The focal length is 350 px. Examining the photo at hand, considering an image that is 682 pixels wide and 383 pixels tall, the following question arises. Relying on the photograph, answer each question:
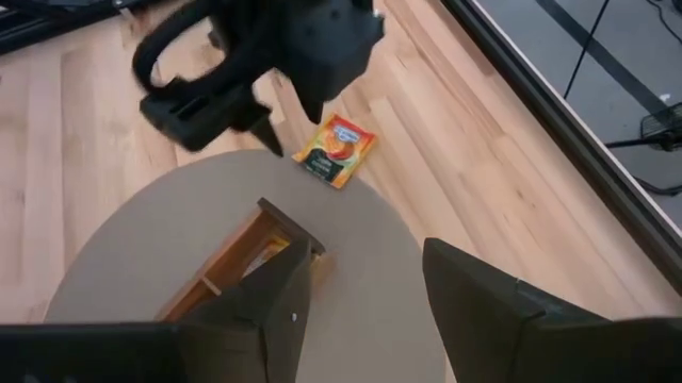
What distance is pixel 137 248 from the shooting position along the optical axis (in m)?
0.357

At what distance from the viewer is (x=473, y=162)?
35.6 cm

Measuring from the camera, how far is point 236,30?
19.8 centimetres

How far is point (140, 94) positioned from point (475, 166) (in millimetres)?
426

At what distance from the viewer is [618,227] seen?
0.312m

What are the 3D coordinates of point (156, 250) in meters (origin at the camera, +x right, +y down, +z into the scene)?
(-0.187, 0.058, 0.354)

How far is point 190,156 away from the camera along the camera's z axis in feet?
1.308

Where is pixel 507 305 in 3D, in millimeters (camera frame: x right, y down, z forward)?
(32, 21, 64)

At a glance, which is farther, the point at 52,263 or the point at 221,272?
the point at 52,263

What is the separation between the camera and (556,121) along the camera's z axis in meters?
0.349

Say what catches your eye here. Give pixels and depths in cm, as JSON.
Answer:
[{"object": "sachet", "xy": [336, 149], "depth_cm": 37.9}]

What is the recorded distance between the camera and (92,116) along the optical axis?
1.456ft

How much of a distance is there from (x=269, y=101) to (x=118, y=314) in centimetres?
27.8

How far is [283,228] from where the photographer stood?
30.4cm

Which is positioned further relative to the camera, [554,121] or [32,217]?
[32,217]

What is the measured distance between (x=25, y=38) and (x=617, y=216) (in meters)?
0.793

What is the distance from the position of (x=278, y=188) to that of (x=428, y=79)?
0.218 m

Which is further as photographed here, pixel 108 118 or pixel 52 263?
pixel 108 118
